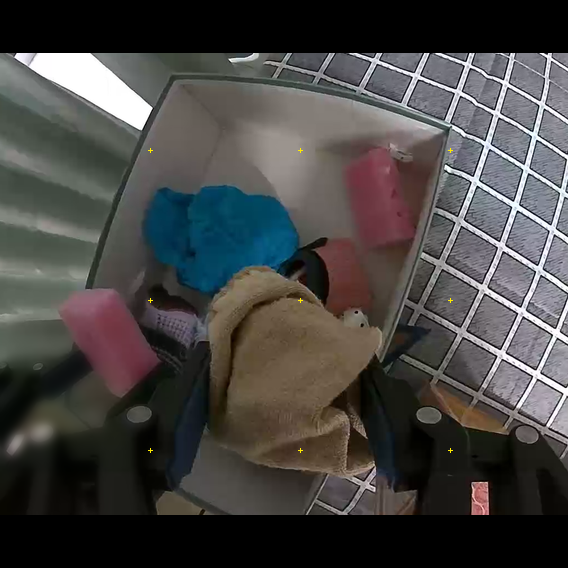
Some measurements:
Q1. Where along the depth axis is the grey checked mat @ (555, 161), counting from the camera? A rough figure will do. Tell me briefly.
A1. 22 cm from the camera.

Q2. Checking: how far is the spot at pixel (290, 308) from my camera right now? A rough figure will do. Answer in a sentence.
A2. I'd estimate 11 cm.

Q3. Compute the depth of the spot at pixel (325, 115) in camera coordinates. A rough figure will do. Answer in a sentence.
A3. That's 21 cm.

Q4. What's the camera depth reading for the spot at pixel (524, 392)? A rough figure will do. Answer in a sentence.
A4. I'd estimate 22 cm.

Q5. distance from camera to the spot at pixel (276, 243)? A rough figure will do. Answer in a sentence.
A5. It's 22 cm away.

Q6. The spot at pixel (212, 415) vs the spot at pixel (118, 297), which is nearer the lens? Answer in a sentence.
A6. The spot at pixel (212, 415) is closer to the camera.

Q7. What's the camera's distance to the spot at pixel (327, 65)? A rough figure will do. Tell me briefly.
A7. 27 cm from the camera.

